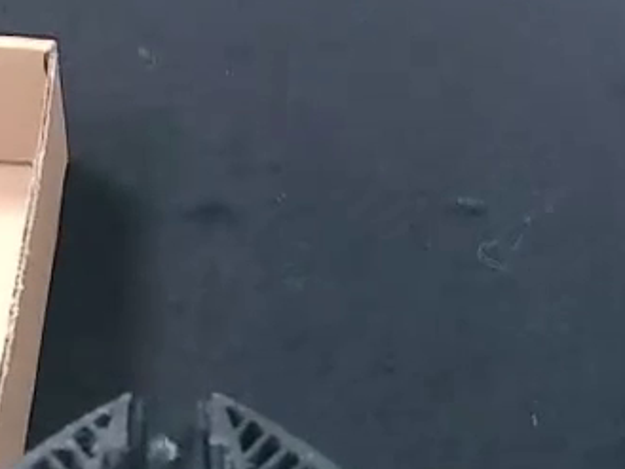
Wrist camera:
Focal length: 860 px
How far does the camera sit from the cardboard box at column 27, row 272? 21.4 cm
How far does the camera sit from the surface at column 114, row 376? 23.9 cm
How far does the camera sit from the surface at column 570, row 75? 33.7 cm
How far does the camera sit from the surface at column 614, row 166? 31.2 cm
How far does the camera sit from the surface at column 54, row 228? 25.9 cm
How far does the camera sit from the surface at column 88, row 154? 28.7 cm
